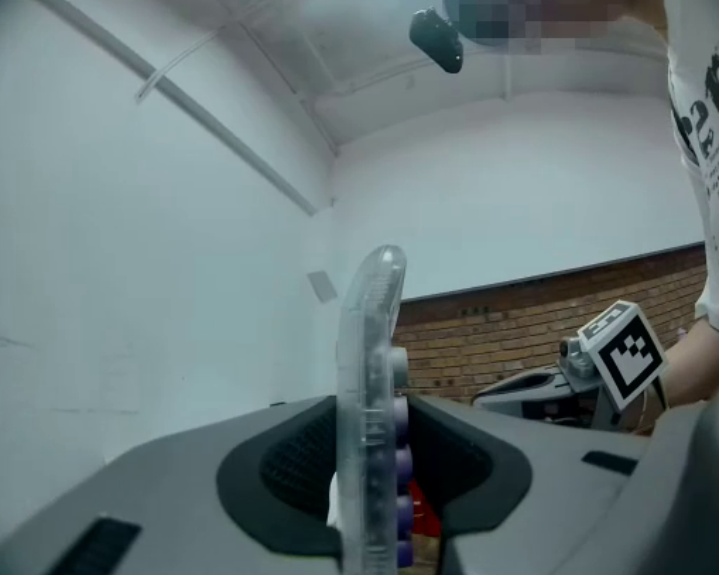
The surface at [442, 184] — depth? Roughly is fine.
Around 148 centimeters
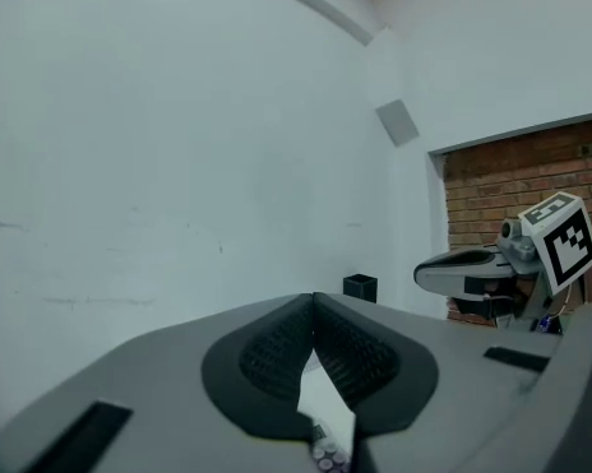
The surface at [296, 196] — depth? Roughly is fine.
Around 61 centimeters
